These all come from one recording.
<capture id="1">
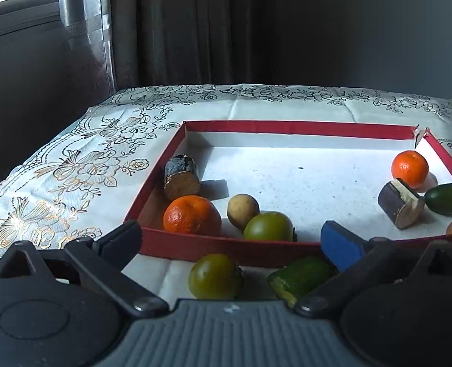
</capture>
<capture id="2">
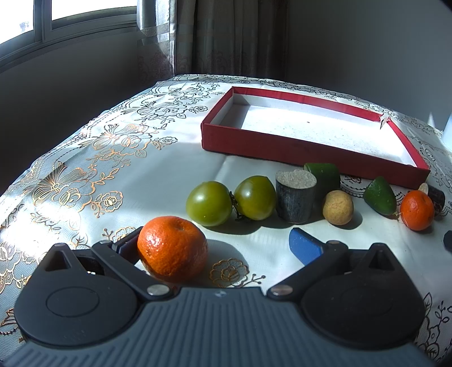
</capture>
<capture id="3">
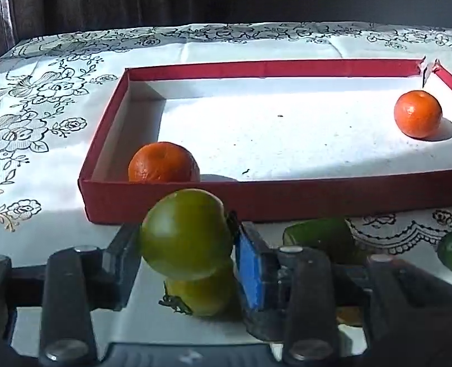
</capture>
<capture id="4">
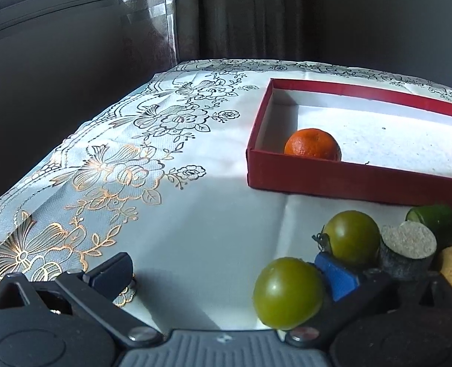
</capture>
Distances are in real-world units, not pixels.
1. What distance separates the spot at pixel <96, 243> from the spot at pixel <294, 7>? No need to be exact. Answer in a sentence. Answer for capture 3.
The spot at pixel <294, 7> lies at a distance from the spot at pixel <96, 243> of about 1173 mm.
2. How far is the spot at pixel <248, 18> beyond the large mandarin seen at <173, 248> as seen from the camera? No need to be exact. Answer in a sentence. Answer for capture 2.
The camera's distance to the spot at pixel <248, 18> is greater than its distance to the large mandarin seen at <173, 248> by 618 mm.
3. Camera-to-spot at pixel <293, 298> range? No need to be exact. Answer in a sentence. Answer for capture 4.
From the lens, the spot at pixel <293, 298> is about 109 mm away.
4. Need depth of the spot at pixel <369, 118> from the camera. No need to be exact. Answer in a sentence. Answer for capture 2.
Seen from the camera, the spot at pixel <369, 118> lies at a depth of 317 mm.
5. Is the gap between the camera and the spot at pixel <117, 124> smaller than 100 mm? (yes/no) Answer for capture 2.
No.
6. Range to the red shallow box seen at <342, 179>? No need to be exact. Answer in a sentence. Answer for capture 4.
The red shallow box seen at <342, 179> lies at roughly 181 mm from the camera.
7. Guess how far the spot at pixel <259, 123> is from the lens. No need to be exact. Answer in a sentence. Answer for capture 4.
The spot at pixel <259, 123> is at a depth of 238 mm.
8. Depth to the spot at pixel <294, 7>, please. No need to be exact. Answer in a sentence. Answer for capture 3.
The estimated depth of the spot at pixel <294, 7> from the camera is 1212 mm.
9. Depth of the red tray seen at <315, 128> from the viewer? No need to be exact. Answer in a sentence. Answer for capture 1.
By my estimate, the red tray seen at <315, 128> is 322 mm from the camera.
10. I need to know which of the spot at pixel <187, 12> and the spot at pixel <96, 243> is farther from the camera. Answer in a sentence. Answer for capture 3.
In terms of distance to the camera, between the spot at pixel <187, 12> and the spot at pixel <96, 243> the larger belongs to the spot at pixel <187, 12>.
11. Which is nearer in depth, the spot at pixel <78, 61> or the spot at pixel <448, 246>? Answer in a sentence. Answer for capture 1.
Between the spot at pixel <78, 61> and the spot at pixel <448, 246>, the one more in the foreground is the spot at pixel <448, 246>.
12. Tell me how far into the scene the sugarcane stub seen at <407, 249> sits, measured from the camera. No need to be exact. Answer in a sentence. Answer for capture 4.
The estimated depth of the sugarcane stub seen at <407, 249> from the camera is 115 mm.
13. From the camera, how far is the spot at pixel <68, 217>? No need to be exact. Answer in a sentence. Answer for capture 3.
The spot at pixel <68, 217> sits 256 mm from the camera.
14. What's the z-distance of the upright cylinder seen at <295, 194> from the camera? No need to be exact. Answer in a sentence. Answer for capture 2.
The range from the camera to the upright cylinder seen at <295, 194> is 151 mm.
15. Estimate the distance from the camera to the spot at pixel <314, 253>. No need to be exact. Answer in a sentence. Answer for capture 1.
The spot at pixel <314, 253> is at a depth of 177 mm.
